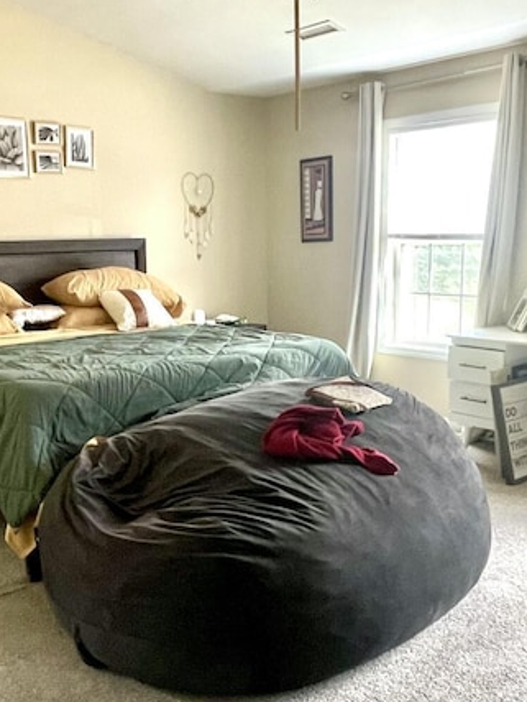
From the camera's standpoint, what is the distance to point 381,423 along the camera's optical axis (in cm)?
297

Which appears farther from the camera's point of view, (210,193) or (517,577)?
(210,193)

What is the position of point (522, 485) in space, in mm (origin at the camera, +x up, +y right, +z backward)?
(-733, 1401, -4159)

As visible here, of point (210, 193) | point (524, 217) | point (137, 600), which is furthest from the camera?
point (210, 193)

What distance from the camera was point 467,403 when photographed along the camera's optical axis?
14.8 feet

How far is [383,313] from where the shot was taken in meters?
5.72

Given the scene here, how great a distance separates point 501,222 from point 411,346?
1.20 m

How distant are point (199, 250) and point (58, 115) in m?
1.53

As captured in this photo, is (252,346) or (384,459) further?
(252,346)

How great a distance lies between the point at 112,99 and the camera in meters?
5.36

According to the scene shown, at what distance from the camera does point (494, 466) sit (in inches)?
176

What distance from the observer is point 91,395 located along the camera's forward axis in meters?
3.05

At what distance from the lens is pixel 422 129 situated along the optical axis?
535 cm

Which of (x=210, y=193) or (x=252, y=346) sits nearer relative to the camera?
(x=252, y=346)

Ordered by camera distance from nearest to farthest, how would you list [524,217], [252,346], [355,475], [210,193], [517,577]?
[355,475], [517,577], [252,346], [524,217], [210,193]

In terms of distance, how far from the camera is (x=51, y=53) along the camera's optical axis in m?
4.99

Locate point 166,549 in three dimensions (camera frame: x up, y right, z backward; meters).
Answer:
(-0.57, -0.28, -2.16)

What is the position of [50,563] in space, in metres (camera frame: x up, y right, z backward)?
(-0.71, -0.72, -2.50)

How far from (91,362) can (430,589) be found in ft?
5.91

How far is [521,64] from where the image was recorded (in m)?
4.67

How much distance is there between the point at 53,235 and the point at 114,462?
2.87 meters

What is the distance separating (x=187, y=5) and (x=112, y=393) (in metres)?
2.60

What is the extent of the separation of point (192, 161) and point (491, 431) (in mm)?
3049
